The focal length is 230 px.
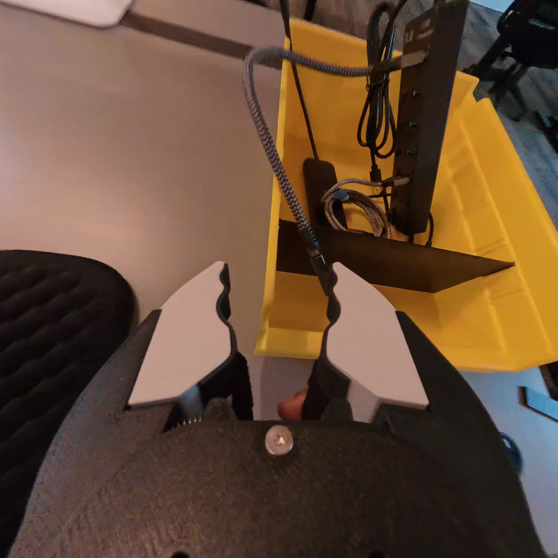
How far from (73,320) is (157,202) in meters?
0.13

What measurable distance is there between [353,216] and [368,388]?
239mm

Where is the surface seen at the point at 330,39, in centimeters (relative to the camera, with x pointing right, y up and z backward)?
(4.9, 23.1, -22.6)

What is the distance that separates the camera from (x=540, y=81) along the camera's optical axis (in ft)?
8.20

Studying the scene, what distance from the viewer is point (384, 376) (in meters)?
0.07

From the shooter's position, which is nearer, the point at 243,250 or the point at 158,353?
the point at 158,353

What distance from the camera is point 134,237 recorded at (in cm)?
21.1

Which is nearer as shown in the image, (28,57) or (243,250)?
(243,250)

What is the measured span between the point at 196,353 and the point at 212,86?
37.8cm

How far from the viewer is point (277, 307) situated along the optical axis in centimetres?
21.1

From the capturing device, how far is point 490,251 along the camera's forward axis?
209mm

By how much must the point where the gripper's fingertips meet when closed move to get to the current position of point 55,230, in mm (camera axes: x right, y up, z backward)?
(-188, 32, -53)

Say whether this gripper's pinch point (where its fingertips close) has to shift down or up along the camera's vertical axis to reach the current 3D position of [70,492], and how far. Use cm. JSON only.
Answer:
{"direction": "down", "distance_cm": 5.0}

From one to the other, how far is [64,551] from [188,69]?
0.44 m

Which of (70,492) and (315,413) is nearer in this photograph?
(70,492)

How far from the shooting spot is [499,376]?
235 millimetres

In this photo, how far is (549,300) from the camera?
6.61 inches

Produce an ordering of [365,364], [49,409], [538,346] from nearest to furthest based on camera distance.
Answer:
[365,364]
[49,409]
[538,346]

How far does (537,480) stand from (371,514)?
0.30 m

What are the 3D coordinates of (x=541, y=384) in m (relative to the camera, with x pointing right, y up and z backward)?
(0.271, -0.109, -0.242)

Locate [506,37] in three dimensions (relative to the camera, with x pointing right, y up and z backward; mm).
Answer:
(1435, 1517, -1473)

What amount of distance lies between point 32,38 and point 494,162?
0.53 metres

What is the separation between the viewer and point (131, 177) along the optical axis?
23.4 cm

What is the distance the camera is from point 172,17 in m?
0.36

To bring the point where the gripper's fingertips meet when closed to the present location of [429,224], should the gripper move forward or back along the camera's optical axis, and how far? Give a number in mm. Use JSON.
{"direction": "forward", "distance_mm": 130}

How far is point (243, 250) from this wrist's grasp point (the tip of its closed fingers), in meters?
0.09

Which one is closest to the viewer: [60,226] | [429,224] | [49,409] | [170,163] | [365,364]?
[365,364]
